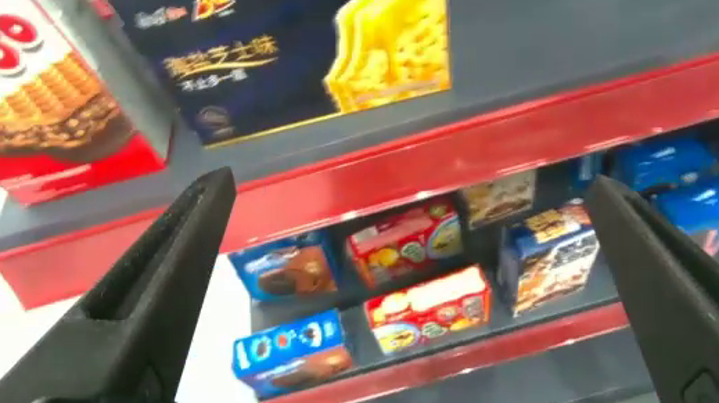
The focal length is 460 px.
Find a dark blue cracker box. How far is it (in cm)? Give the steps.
Location: (288, 355)
Edges: (235, 374), (344, 341)
Apparent span = sqrt((344 - 235)^2 + (374 - 341)^2) = 114 px
Physical span ≈ 13.2 cm
Distance from the camera = focal length * physical span / apparent span = 460 * 13.2 / 114 = 53.3 cm
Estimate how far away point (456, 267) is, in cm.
66.1
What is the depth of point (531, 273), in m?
0.514
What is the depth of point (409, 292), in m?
0.556
